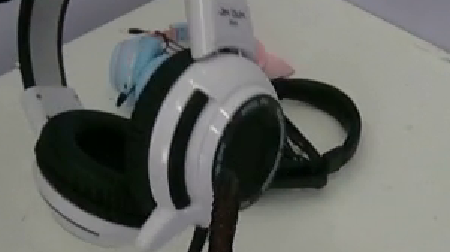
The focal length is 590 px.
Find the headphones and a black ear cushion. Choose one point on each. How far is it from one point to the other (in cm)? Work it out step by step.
Headphones: pixel (121, 181), depth ≈ 33.0 cm
Black ear cushion: pixel (82, 143), depth ≈ 35.0 cm
Gap across the image ≈ 3.5 cm
Depth gap = 35.0 − 33.0 = 2.0 cm
Straight-line distance = √(gap across the image² + depth gap²) = √(3.5² + 2.0²) = 4.0 cm
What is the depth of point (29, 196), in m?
0.674
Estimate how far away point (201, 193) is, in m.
0.303
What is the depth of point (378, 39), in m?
0.829
